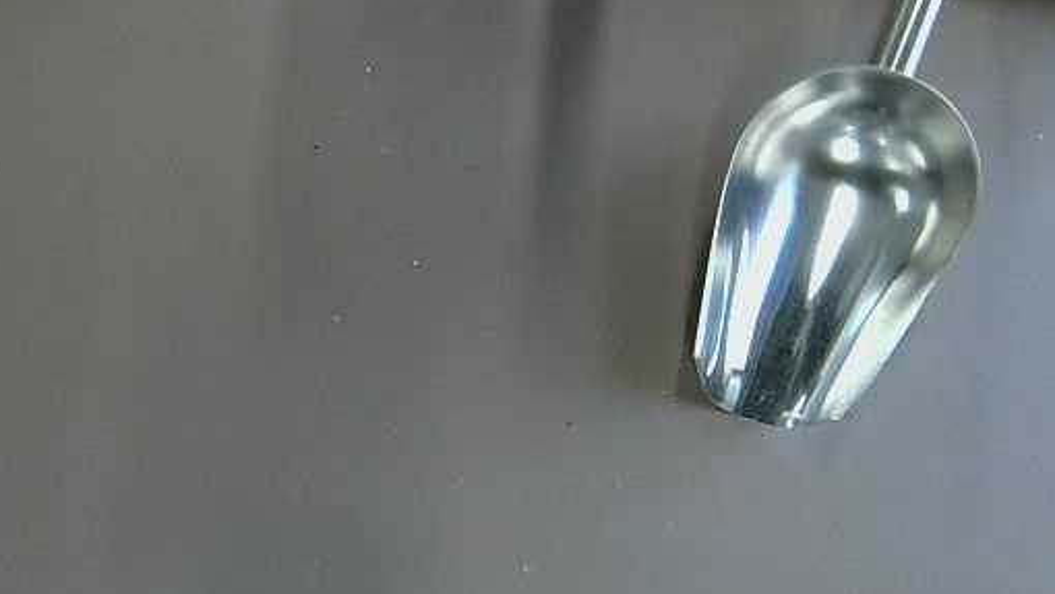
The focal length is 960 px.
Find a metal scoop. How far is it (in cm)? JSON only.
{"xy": [840, 263], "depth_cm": 39.6}
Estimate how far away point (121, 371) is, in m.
0.424
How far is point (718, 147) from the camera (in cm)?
42.8
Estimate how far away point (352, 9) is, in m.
0.443
